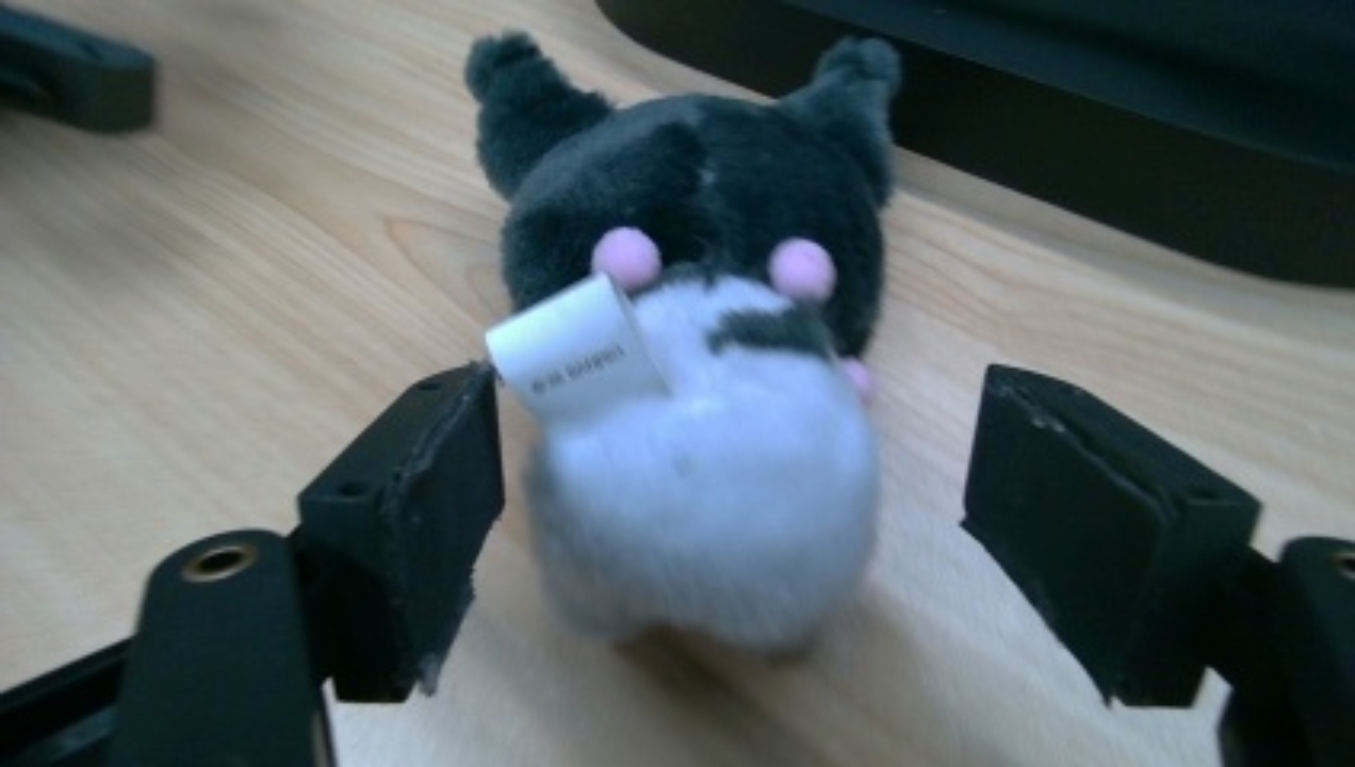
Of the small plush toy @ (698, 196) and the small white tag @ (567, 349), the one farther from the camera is the small plush toy.
